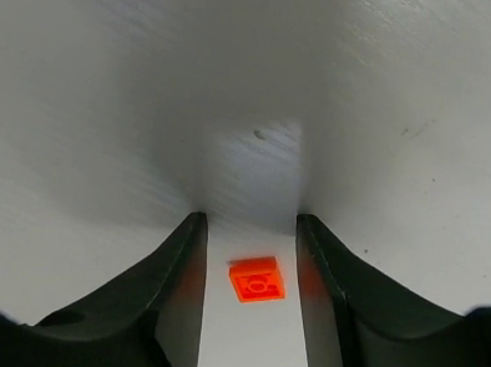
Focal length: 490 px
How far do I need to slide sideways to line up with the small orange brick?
Estimate: 0.2 cm right.
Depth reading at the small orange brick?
Roughly 16.1 cm.
